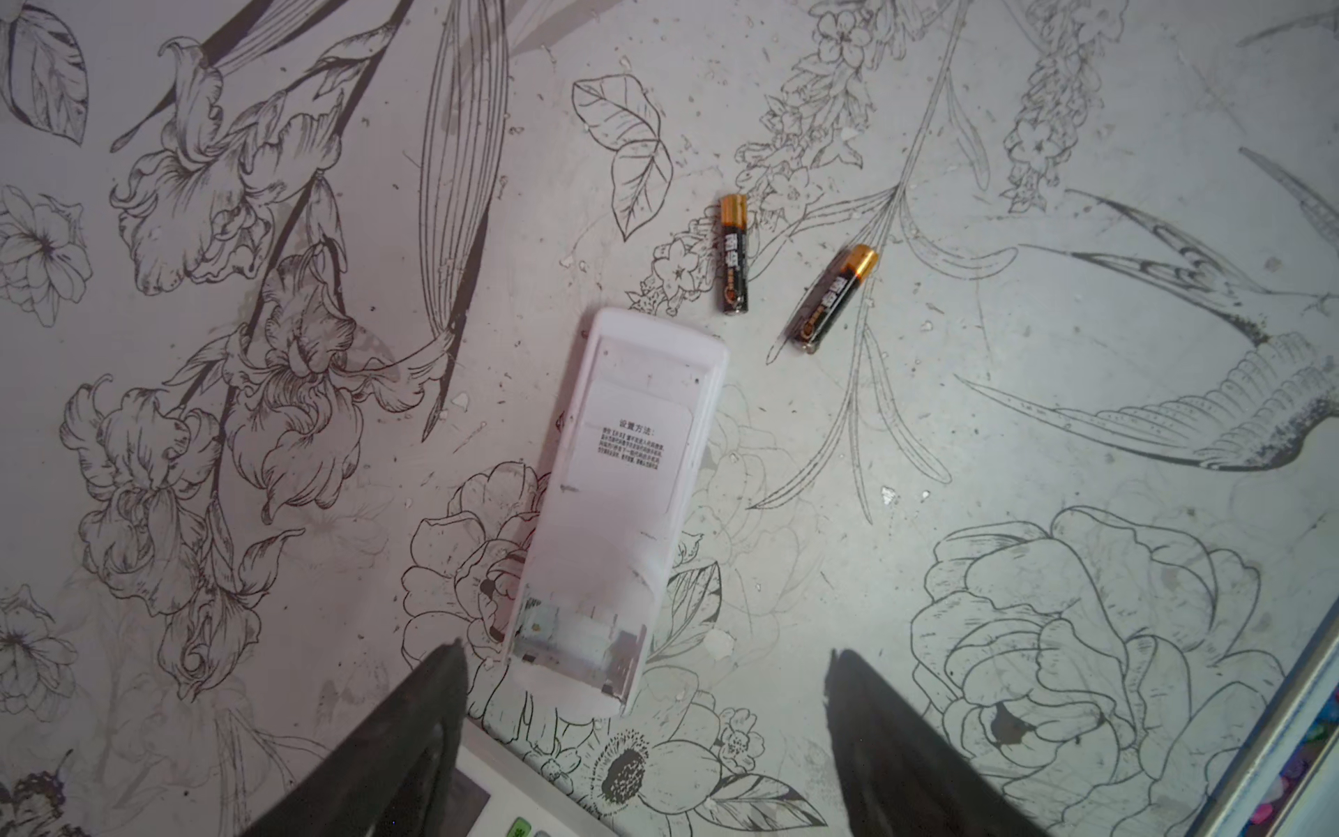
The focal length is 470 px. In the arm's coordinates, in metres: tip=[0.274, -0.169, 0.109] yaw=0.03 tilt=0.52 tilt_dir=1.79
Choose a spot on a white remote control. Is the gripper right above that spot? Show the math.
White remote control: at (623, 499)
Where the gripper would land: (662, 562)
Gap right in the image ≈ -0.014 m
Gap up in the image ≈ 0.022 m
Image right, in the arm's axes = (cos(yaw), sin(yaw)) = (cos(0.03), sin(0.03)) = (1.000, 0.030)
Image up, in the arm's axes = (-sin(yaw), cos(yaw)) = (-0.030, 1.000)
Move = gap right * image right + gap up * image up = -0.014 * (1.000, 0.030) + 0.022 * (-0.030, 1.000) = (-0.015, 0.022) m
Goal = tip + move = (0.274, -0.169) + (-0.015, 0.022) = (0.259, -0.147) m
Distance to move = sqrt((-0.015)^2 + 0.022^2) = 0.027 m
Lined up (within 0.02 m)? 0.027 >= 0.02, so no
